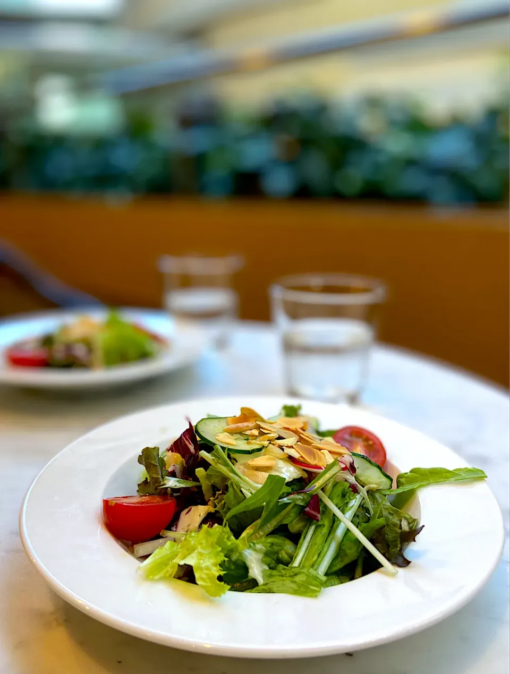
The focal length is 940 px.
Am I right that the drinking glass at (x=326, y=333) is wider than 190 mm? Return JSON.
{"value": false}

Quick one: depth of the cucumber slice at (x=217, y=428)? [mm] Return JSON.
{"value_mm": 561}

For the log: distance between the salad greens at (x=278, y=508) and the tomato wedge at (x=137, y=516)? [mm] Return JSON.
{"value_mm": 78}

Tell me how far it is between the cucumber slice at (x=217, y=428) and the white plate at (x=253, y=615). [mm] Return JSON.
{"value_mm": 136}

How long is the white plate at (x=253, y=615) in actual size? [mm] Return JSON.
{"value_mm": 241}

